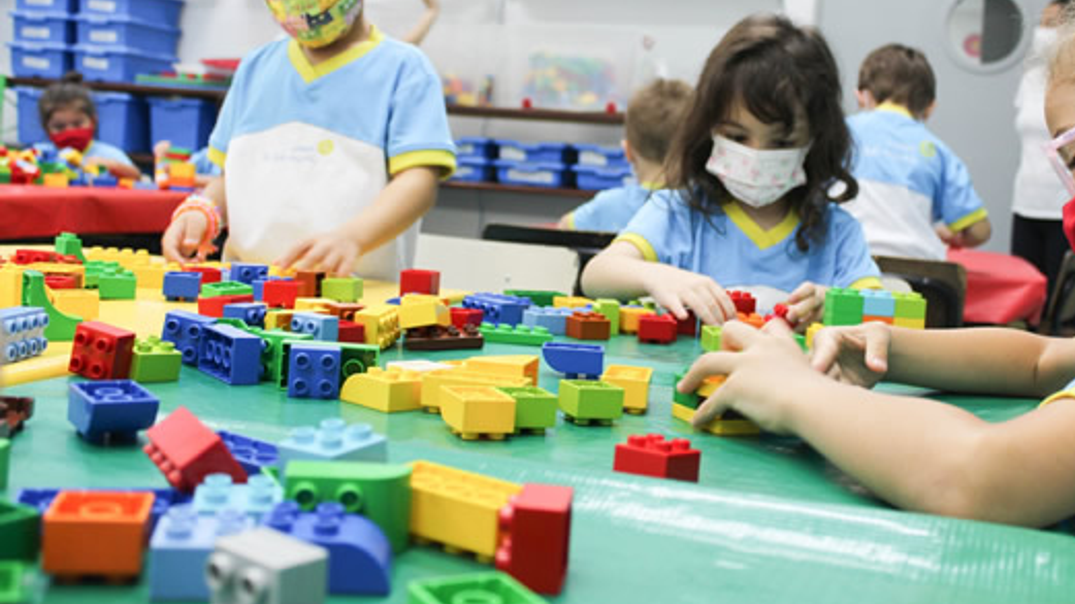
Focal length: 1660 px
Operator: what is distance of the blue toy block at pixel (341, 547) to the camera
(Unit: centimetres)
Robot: 59.0
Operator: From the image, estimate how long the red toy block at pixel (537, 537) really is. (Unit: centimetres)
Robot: 3.9
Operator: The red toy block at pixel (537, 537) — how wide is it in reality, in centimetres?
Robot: 2.6
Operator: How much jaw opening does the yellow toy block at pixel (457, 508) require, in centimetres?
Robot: 3.0
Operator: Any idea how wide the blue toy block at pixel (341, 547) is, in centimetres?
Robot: 3.0
